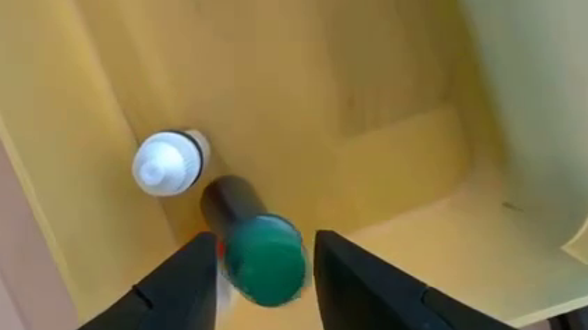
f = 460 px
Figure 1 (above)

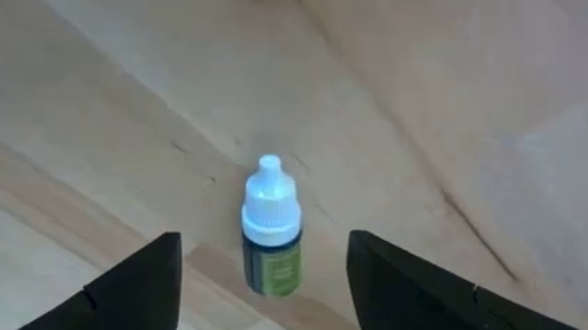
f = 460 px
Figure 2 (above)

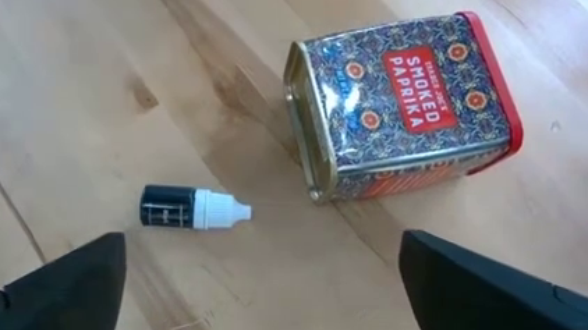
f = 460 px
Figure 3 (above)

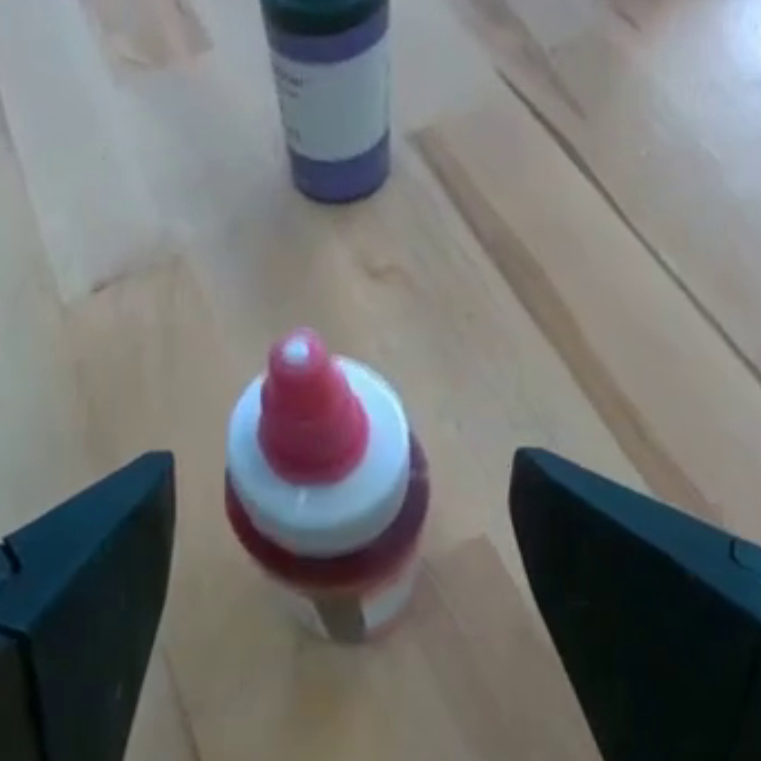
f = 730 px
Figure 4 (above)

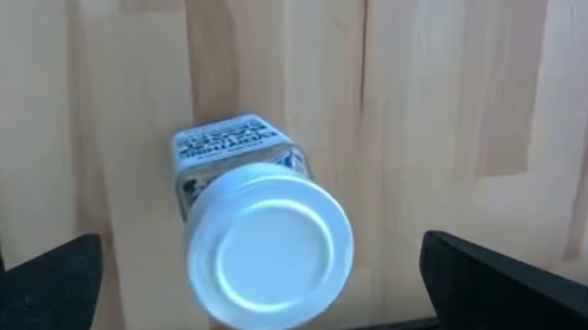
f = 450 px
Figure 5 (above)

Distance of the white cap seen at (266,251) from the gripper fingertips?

6 mm.

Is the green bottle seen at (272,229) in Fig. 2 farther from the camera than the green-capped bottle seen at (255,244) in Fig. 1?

Yes.

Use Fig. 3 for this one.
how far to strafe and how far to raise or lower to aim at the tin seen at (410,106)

Right: 62 mm and up: 20 mm.

